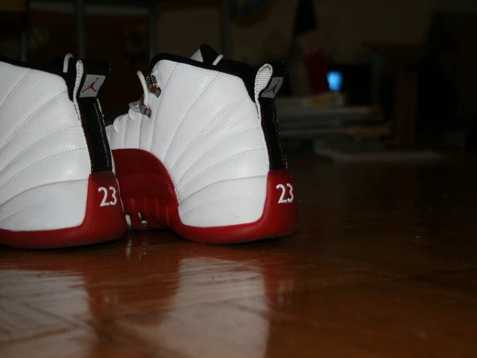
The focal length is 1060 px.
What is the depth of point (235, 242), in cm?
89.0
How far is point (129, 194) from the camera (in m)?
0.955
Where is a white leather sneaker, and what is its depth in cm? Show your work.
Location: (205, 151)
Edges: (169, 55), (239, 241)
Span in pixels = sqrt((239 - 169)^2 + (241 - 55)^2) = 199 px
Physical span ≈ 16.9 cm
Distance = focal length * physical span / span in pixels = 1060 * 16.9 / 199 = 90.0 cm
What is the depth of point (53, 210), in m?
0.873
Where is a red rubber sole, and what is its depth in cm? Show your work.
Location: (164, 202)
Edges: (120, 187), (296, 223)
Span in pixels = sqrt((296 - 120)^2 + (223 - 187)^2) = 180 px
Physical span ≈ 15.6 cm
Distance = focal length * physical span / span in pixels = 1060 * 15.6 / 180 = 91.9 cm
